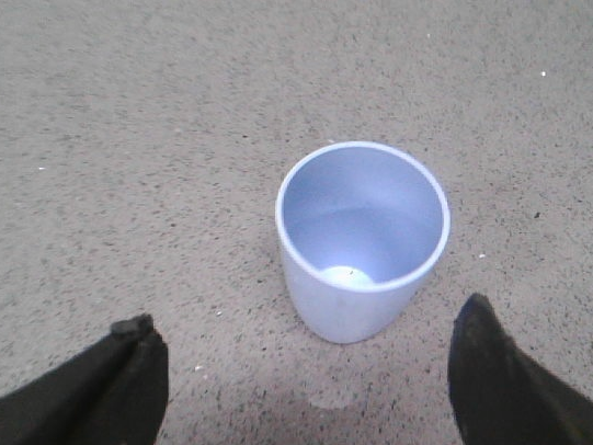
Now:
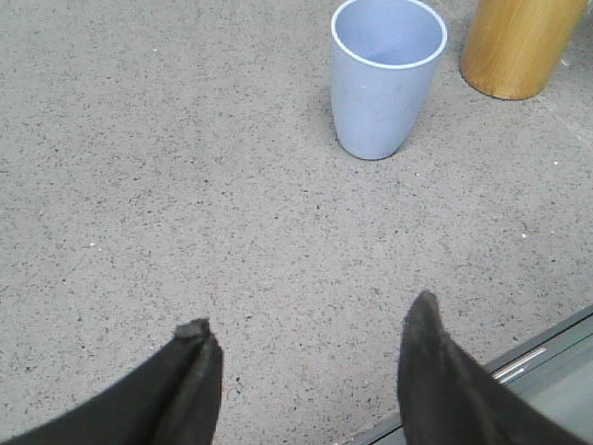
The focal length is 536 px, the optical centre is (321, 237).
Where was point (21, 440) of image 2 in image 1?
on the gripper
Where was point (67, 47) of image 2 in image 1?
[201, 86]
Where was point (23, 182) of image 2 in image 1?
[130, 262]
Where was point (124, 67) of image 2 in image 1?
[263, 123]
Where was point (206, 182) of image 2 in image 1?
hidden
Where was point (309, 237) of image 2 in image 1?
hidden
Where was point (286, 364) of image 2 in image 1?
out of view
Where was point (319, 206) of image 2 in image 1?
hidden
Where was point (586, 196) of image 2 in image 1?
out of view
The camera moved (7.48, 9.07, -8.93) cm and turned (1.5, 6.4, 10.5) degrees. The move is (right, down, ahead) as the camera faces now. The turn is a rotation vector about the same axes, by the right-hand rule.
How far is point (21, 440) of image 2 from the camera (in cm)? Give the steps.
Same point in image 1: it moves with the camera, so can't triangulate
Estimated depth ~ 7.0 cm
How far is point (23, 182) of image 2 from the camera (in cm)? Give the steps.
Same point in image 1: (130, 262)
Lens distortion: small
Corrected for the turn = (130, 262) rotated by (-1.5, -6.4, -10.5) degrees = (69, 319)
Parallax in y = 319 - 182 = 137 px
Pixels from centre = 319 - 237 = 82 px
Depth = (focal length * move down - pixels from centre * move ahead) / parallax = (536 * 9.07 - 82 * (-8.93)) / 137 = (4861.52 - (-732.26)) / 137 = 5593.78 / 137 = 40.8 cm
